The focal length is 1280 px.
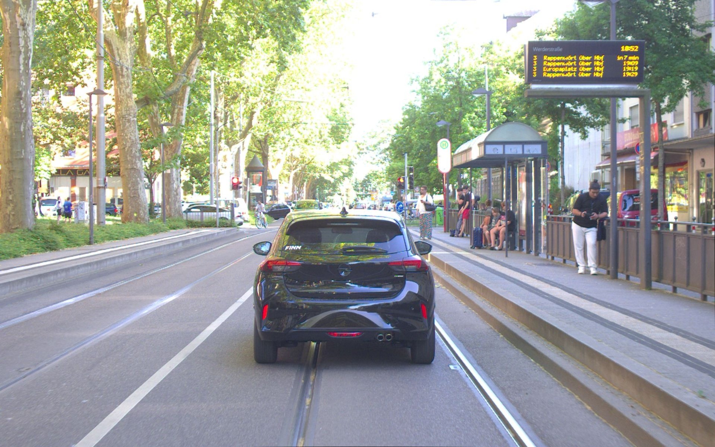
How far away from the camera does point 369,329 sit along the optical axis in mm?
11036

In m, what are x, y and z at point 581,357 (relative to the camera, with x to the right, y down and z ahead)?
(1.98, 1.20, 11.14)

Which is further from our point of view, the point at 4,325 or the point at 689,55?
the point at 689,55

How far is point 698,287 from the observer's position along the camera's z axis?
16.4 meters

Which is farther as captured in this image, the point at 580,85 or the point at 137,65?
the point at 137,65

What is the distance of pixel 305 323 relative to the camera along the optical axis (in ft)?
36.5

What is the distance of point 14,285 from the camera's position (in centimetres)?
1914

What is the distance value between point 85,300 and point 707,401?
13906 millimetres

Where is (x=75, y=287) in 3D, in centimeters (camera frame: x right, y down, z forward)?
(-492, 119, 2241)

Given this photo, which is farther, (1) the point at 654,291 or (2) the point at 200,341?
(1) the point at 654,291

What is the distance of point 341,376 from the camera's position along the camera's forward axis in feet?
37.4

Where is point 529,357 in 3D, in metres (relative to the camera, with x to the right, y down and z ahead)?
(1.68, 1.33, 12.31)

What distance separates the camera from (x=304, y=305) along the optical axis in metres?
11.1

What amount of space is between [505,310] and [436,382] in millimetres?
5420

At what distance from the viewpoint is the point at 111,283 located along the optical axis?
78.5 ft

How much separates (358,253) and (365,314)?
0.55 m

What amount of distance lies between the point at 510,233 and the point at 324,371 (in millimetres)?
20588

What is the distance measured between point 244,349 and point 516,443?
555 centimetres

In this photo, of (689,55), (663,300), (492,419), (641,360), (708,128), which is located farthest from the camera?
(708,128)

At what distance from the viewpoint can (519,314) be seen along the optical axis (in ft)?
50.0

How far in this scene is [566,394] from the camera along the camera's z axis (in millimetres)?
9887

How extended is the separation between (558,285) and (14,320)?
7.53 meters

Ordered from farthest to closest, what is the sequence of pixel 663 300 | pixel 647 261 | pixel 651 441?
pixel 647 261
pixel 663 300
pixel 651 441
